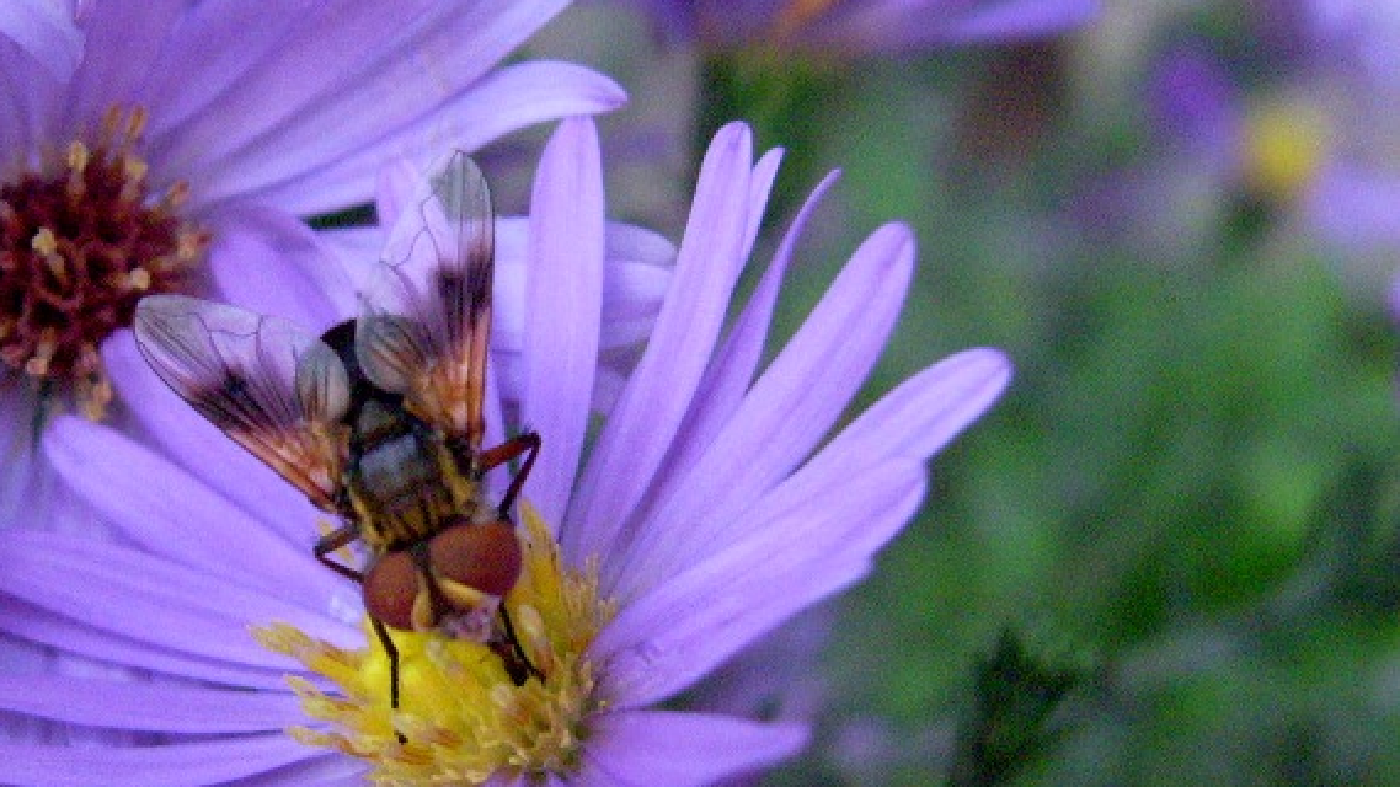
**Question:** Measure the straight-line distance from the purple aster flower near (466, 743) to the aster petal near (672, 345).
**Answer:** 0.6 inches

